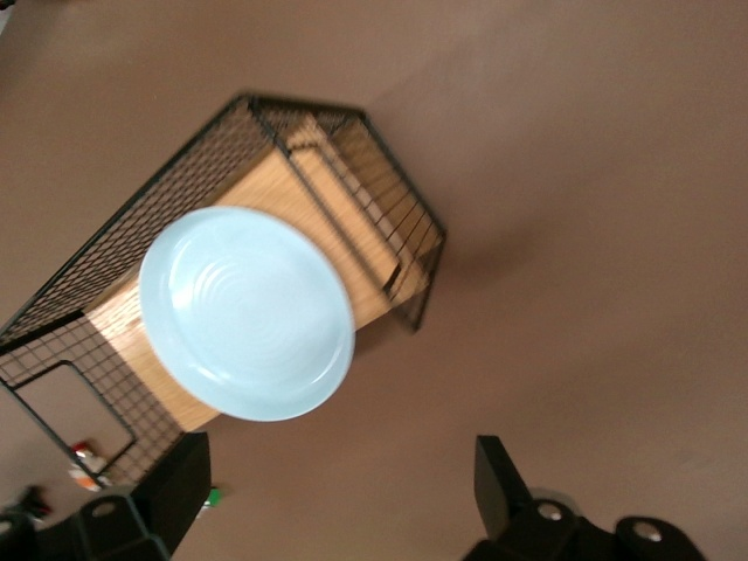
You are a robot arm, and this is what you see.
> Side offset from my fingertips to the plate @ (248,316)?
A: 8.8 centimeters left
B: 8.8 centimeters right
A
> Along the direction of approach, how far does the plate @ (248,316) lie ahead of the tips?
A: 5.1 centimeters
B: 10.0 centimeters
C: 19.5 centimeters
C
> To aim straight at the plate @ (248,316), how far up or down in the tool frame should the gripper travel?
1.1 centimeters up.
